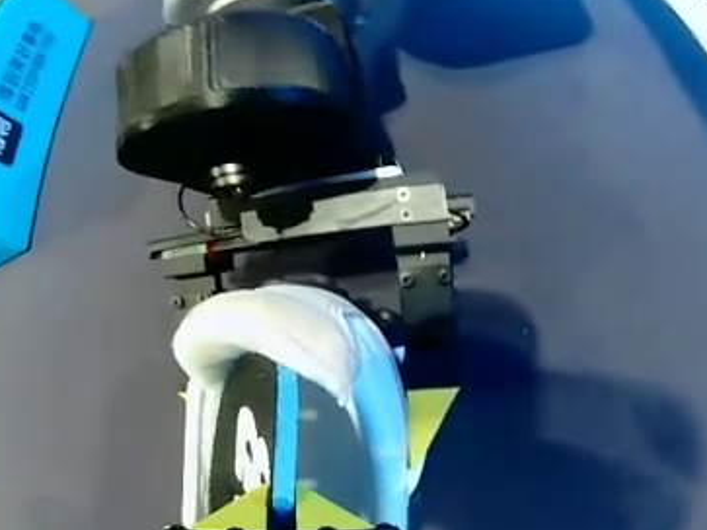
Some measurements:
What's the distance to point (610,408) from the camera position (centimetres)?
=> 17.2 centimetres.
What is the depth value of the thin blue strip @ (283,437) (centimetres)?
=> 10.5 centimetres.
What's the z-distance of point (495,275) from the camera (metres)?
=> 0.207 metres.
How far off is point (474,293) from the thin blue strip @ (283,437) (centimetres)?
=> 13.5 centimetres.
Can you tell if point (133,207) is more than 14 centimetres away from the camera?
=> Yes.
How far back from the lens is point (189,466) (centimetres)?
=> 11.7 centimetres.
